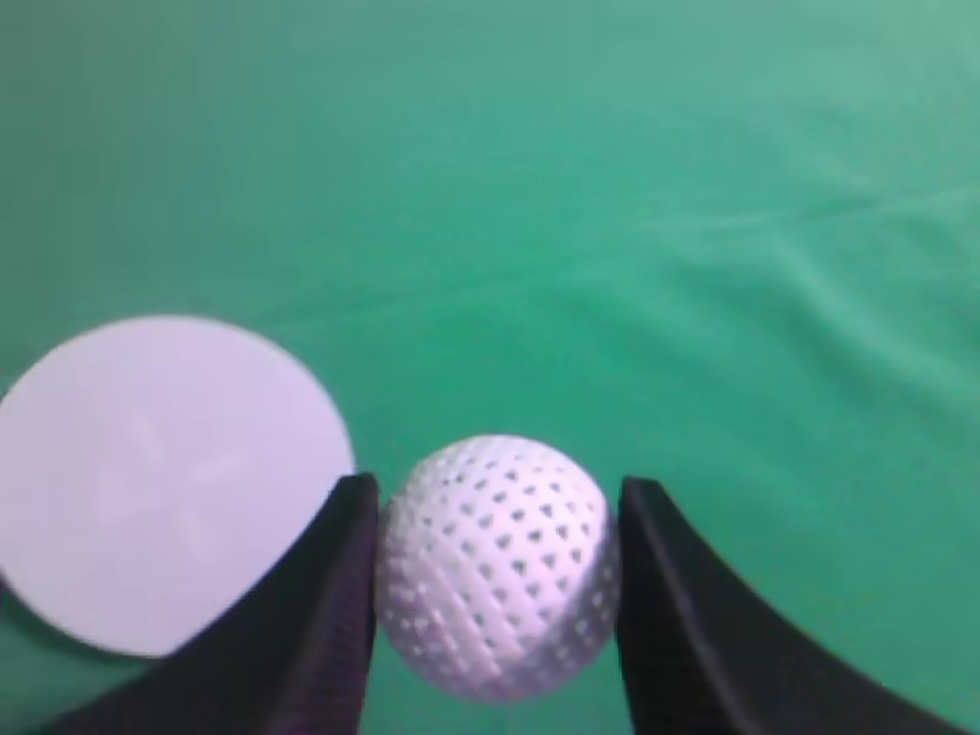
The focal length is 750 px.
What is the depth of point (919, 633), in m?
0.270
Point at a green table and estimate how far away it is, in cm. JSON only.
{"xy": [689, 274], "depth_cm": 26.3}
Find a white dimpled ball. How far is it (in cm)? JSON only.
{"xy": [499, 567], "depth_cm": 9.9}
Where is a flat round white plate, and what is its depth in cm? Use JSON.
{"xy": [161, 475], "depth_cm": 25.1}
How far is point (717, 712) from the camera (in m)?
0.067
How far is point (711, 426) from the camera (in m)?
0.265
